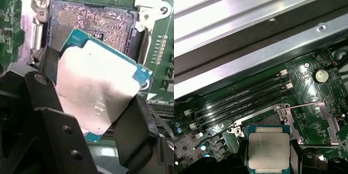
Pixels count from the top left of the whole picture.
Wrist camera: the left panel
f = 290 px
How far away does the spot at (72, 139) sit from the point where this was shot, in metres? It's 0.085 metres away.
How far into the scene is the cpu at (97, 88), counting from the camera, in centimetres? 15.4 centimetres or so.
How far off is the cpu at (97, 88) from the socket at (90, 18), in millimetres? Estimated: 66 millimetres.
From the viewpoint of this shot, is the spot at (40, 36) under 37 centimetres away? Yes.
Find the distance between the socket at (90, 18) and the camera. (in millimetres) Somewhere near 201 millimetres.
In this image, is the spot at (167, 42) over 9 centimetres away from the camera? Yes.
